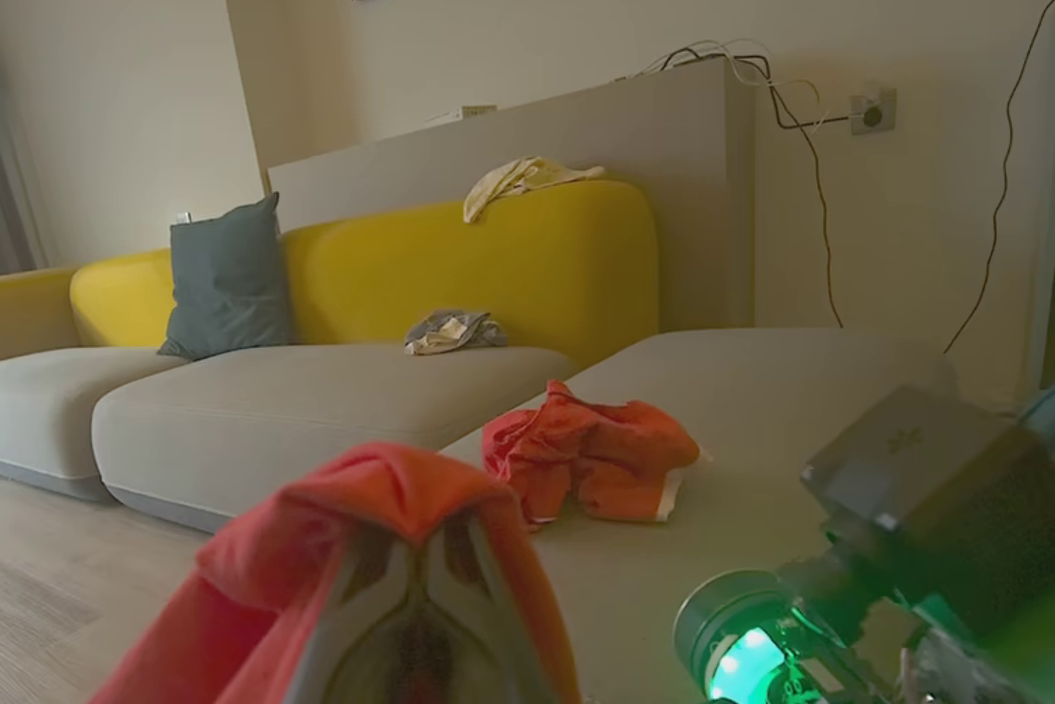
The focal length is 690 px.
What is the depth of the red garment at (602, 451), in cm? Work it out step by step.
Real size ≈ 19.2 cm
Edge pixels: (483, 454), (699, 449)
Size in the image = sqrt((699 - 483)^2 + (454 - 449)^2) = 216 px
Distance from the camera = focal length * real size / size in the image = 690 * 19.2 / 216 = 61.3 cm
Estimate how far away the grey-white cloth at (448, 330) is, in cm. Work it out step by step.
Real size ≈ 18.8 cm
Edge pixels: (408, 335), (498, 325)
Size in the image = sqrt((498 - 408)^2 + (335 - 325)^2) = 91 px
Distance from the camera = focal length * real size / size in the image = 690 * 18.8 / 91 = 142.5 cm
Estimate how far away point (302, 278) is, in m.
1.87
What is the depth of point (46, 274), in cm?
265.2
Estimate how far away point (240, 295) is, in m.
1.89
